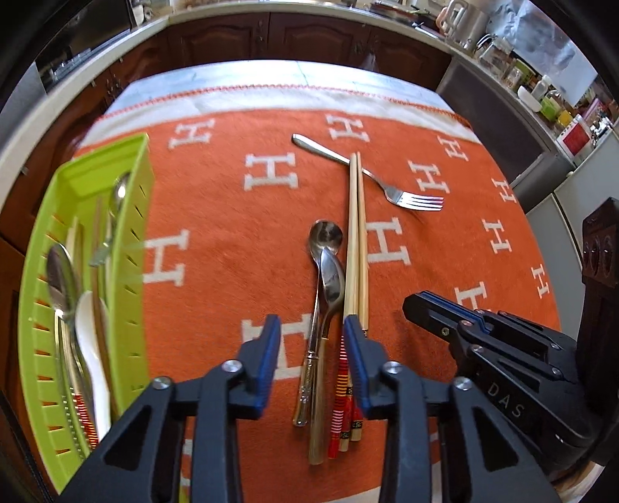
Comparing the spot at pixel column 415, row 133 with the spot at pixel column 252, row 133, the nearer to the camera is the spot at pixel column 252, row 133.
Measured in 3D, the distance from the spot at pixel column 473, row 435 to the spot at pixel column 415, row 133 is 0.337 meters.
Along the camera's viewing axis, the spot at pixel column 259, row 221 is 0.178 meters out.
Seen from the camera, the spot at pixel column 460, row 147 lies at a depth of 0.285 meters.
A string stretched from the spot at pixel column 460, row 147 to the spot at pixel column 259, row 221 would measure 0.331 meters.
